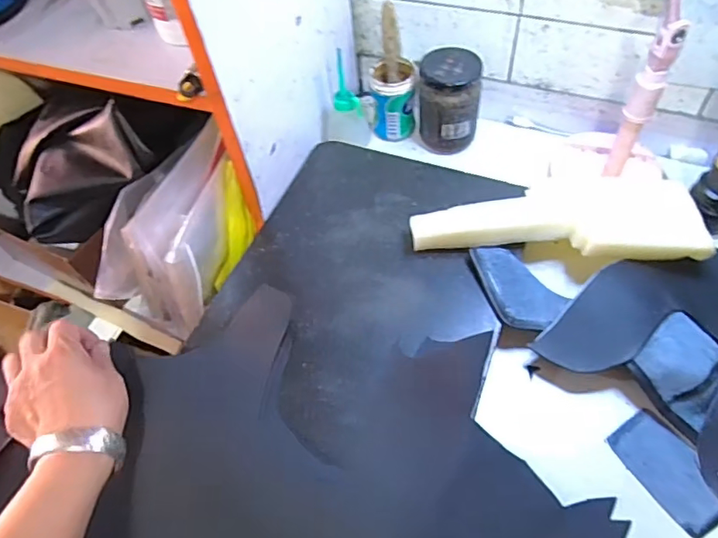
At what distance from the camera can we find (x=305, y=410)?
428 mm

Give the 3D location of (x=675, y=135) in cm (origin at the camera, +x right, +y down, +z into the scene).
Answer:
(34.7, -14.7, 57.2)

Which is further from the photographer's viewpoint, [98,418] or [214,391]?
[214,391]

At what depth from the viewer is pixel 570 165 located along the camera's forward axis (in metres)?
0.566

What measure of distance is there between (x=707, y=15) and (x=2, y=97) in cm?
80.9

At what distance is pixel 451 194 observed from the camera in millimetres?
541

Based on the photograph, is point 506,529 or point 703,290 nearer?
point 506,529

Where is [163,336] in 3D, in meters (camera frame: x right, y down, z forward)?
(-0.248, 0.085, 0.683)

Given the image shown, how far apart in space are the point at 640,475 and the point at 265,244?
1.252ft

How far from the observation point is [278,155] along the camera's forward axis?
54.7cm

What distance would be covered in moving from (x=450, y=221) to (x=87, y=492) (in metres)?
0.355

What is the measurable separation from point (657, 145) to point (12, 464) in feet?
2.244

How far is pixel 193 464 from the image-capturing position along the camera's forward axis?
0.408m

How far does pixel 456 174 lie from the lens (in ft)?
1.814

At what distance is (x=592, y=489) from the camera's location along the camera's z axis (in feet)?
1.302

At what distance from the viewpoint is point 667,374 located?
41.6 centimetres

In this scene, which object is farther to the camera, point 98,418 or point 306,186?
point 306,186

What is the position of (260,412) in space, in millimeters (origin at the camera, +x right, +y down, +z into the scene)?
(-78, 114, 426)

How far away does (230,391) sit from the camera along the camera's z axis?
431 millimetres

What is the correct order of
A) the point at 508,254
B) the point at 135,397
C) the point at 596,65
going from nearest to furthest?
the point at 135,397 → the point at 508,254 → the point at 596,65

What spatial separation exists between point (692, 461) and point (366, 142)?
45.2 cm

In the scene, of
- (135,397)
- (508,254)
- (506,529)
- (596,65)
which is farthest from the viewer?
(596,65)

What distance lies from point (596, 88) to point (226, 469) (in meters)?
0.526
